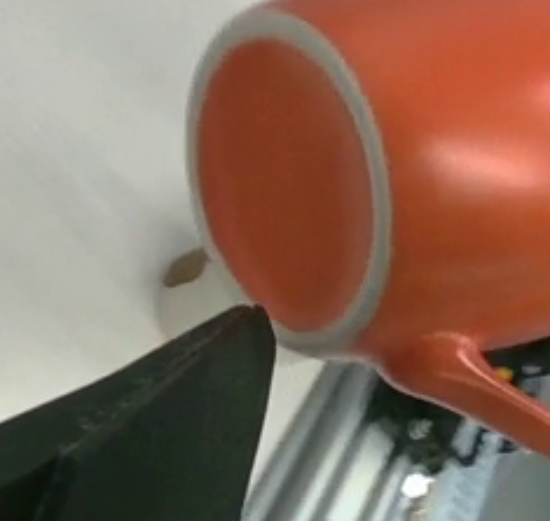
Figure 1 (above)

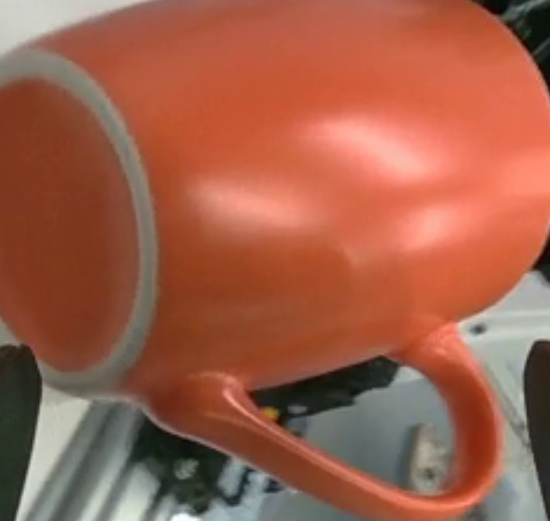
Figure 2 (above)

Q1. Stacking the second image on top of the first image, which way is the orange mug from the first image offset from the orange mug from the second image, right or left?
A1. right

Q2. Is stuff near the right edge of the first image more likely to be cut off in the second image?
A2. no

